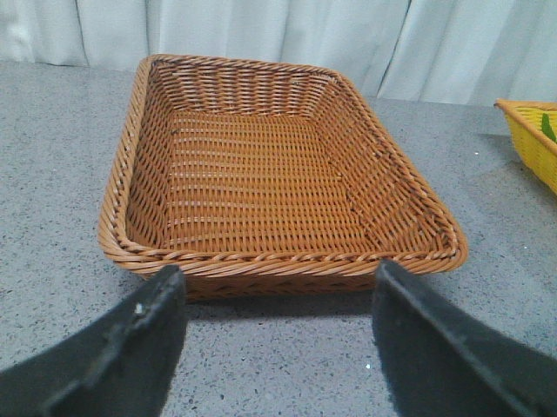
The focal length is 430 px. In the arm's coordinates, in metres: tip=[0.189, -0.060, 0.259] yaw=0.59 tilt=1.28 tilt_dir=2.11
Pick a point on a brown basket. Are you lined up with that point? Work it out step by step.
Brown basket: pixel (287, 261)
Spot straight below the gripper: below the picture
Gap right in the picture ≈ 0.024 m
Gap up in the picture ≈ 0.106 m
Picture right, in the arm's axes = (cos(yaw), sin(yaw)) = (cos(0.59), sin(0.59)) = (0.831, 0.556)
Picture up, in the arm's axes = (-sin(yaw), cos(yaw)) = (-0.556, 0.831)
Move = gap right * picture right + gap up * picture up = 0.024 * (0.831, 0.556) + 0.106 * (-0.556, 0.831) = (-0.039, 0.101) m
New position = tip + move = (0.189, -0.060) + (-0.039, 0.101) = (0.150, 0.041) m
Length of the move = sqrt((-0.039)^2 + 0.101^2) = 0.108 m
Lined up (within 0.02 m)? 0.108 >= 0.02, so no
